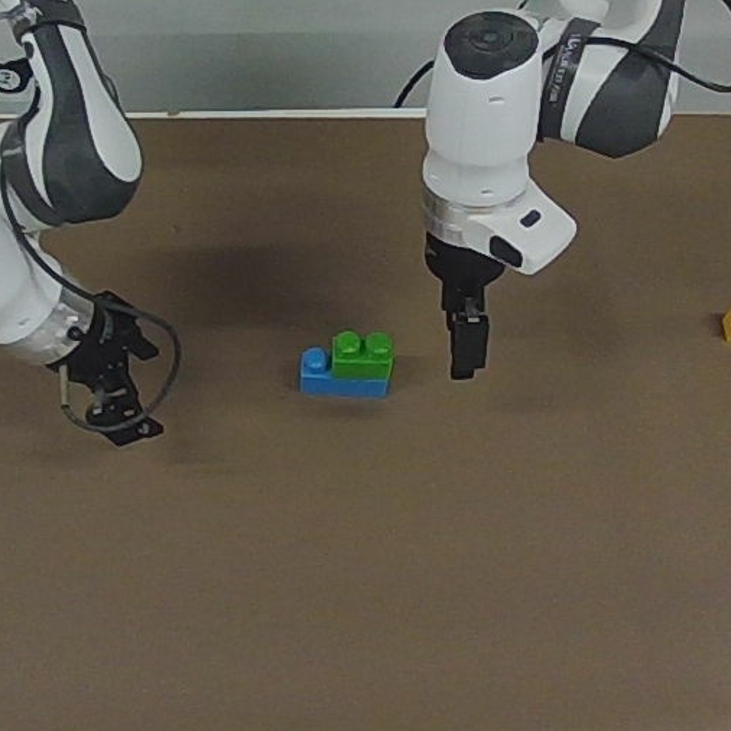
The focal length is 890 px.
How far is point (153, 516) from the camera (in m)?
0.905
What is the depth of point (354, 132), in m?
1.229
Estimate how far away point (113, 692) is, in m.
0.809
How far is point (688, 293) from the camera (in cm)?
107.3
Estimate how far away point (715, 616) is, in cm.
85.5
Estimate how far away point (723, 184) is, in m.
1.180
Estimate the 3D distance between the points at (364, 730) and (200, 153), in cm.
73.4
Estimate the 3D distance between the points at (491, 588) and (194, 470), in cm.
32.4
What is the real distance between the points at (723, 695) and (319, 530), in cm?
39.7
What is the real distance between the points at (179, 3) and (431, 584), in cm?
135.3
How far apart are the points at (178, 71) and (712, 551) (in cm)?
148.8
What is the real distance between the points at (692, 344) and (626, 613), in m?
0.335
